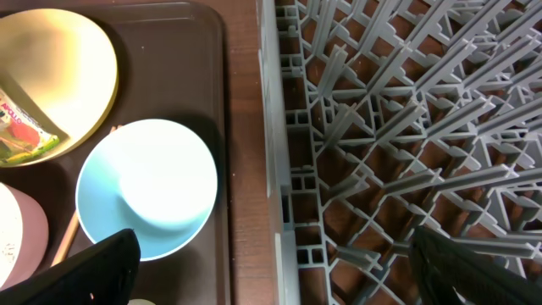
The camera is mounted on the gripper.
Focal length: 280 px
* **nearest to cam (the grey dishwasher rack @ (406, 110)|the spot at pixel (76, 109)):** grey dishwasher rack @ (406, 110)
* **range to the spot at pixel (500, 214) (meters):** 0.257
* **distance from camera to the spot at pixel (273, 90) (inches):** 7.7
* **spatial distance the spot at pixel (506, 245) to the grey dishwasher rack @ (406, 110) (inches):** 4.7
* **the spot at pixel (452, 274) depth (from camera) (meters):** 0.074
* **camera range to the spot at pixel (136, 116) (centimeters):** 29.9
